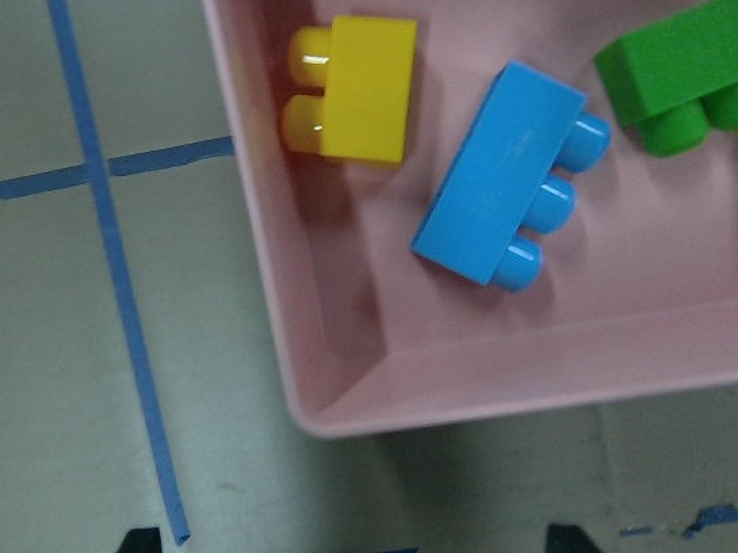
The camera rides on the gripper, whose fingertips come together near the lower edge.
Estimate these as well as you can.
Left of the end effector or right of it, where's the yellow block at column 360, row 58? Answer in JSON.
=> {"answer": "right"}
if the hand moves 310 millimetres straight ahead, does it still fall short of the yellow block at column 360, row 58
Answer in JSON.
=> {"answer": false}
Say whether I should move up or down, in my camera's view, to point at the yellow block at column 360, row 58. Answer in JSON.
=> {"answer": "up"}
